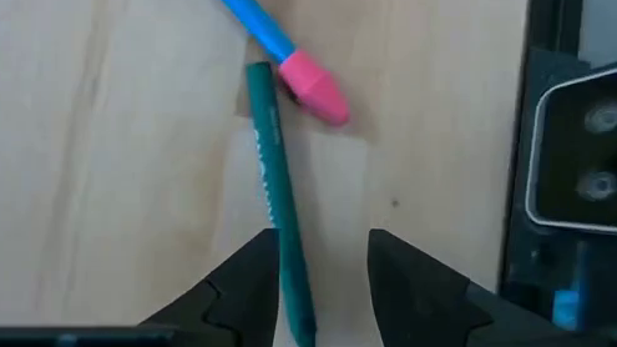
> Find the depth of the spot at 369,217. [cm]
about 12.8cm
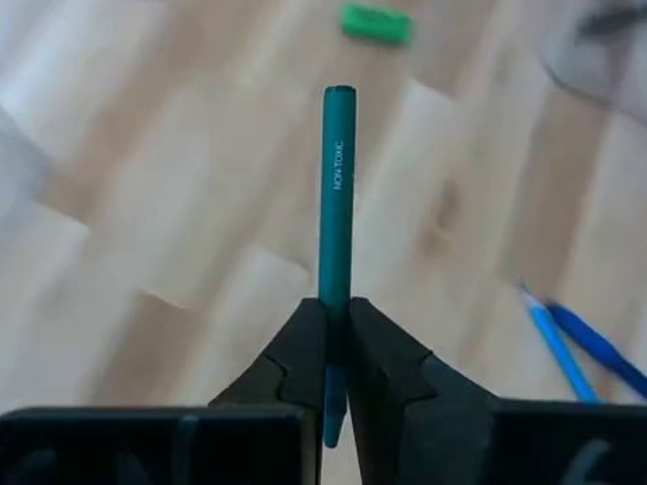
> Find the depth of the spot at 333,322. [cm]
about 9.7cm
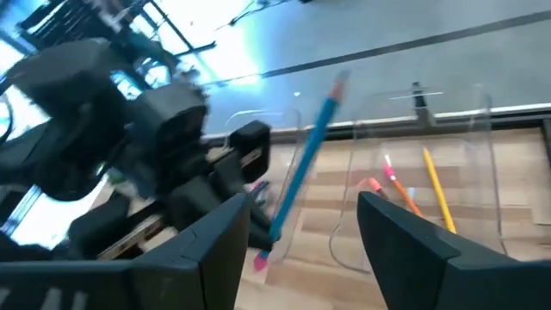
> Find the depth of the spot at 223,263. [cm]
about 7.2cm
